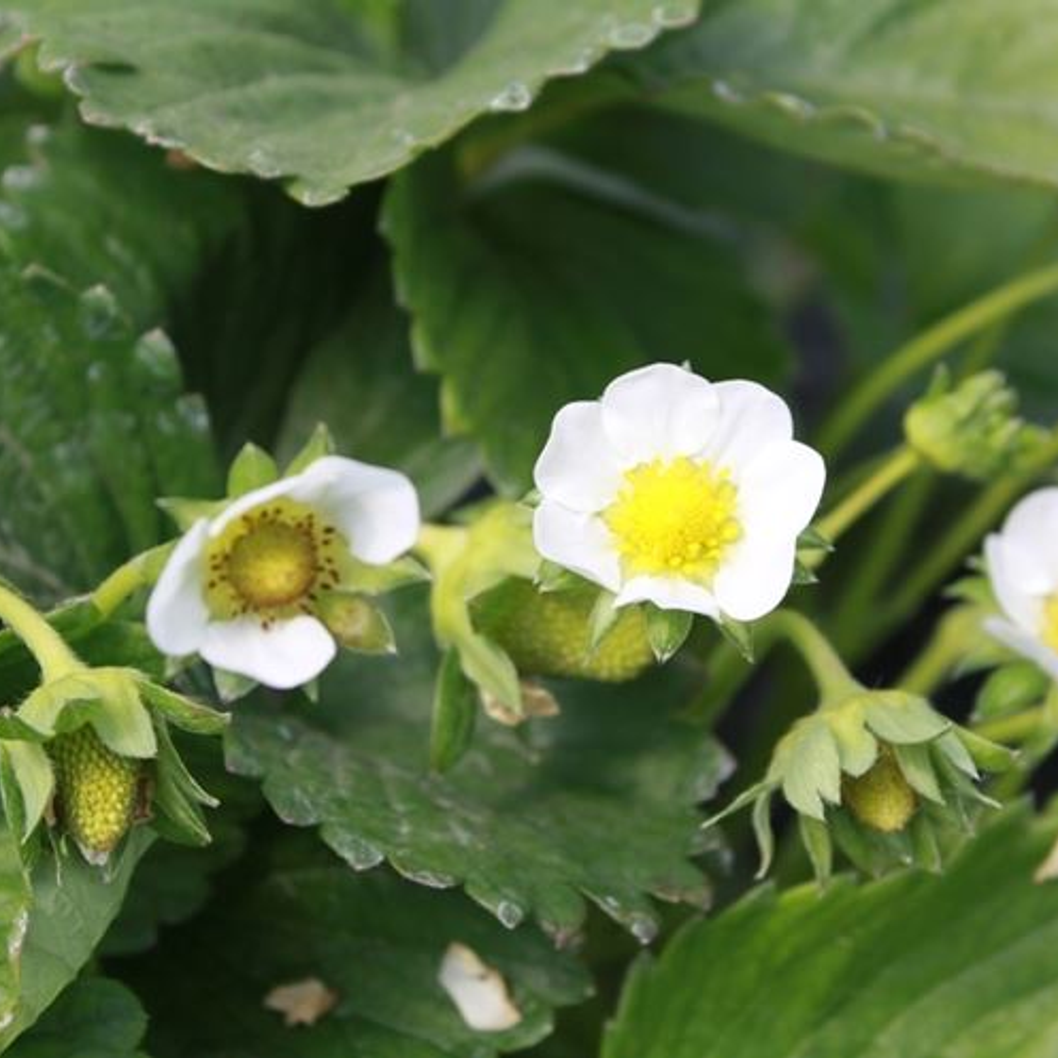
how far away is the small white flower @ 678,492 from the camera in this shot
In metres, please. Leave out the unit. 0.339
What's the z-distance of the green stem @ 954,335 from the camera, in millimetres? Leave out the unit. 411
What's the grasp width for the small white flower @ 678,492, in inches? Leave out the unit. 1.1
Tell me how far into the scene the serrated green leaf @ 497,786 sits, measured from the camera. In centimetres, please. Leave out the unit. 37.1
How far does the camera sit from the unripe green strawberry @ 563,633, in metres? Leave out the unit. 0.351
